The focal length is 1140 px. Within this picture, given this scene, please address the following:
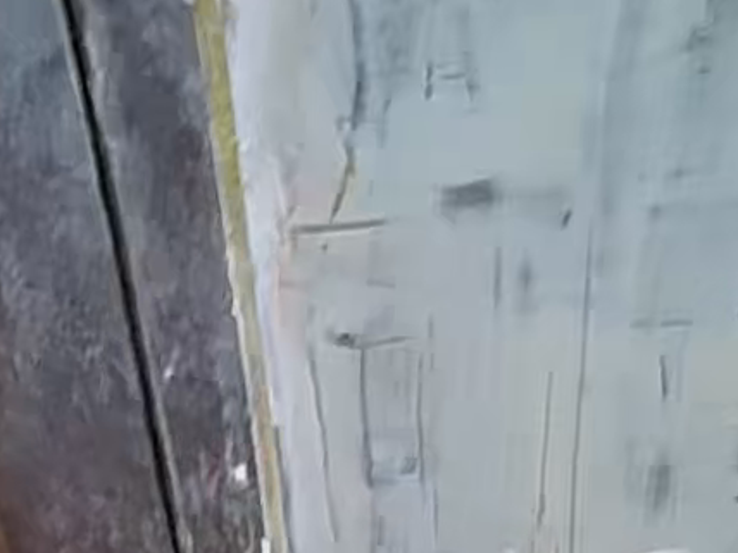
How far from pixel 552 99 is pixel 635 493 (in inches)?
5.18

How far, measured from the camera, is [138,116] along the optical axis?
319 millimetres

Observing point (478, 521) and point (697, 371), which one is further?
point (478, 521)

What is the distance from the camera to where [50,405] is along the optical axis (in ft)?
1.258

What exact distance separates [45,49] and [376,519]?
0.596 feet

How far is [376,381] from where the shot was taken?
1.145 ft

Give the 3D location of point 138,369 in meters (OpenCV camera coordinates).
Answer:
(-0.077, 0.031, 0.372)

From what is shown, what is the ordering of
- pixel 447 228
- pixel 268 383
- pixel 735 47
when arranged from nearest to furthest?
pixel 735 47, pixel 447 228, pixel 268 383

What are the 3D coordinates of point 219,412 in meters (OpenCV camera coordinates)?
(-0.049, 0.045, 0.367)

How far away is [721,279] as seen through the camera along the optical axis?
317 mm

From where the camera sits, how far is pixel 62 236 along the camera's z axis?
1.148ft

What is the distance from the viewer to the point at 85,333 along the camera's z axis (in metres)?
0.367

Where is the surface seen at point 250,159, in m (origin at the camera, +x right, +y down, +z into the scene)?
(-0.033, -0.032, 0.317)

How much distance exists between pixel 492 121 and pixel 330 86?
1.68 inches

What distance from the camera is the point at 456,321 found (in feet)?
1.095

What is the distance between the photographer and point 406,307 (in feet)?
1.097

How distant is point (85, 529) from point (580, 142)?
0.234 metres

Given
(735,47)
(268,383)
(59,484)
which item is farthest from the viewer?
(59,484)

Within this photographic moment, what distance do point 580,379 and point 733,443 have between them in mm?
50

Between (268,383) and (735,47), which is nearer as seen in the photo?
(735,47)

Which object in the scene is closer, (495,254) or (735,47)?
(735,47)

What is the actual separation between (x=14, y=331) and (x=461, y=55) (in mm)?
175

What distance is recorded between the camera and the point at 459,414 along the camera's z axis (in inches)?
13.78
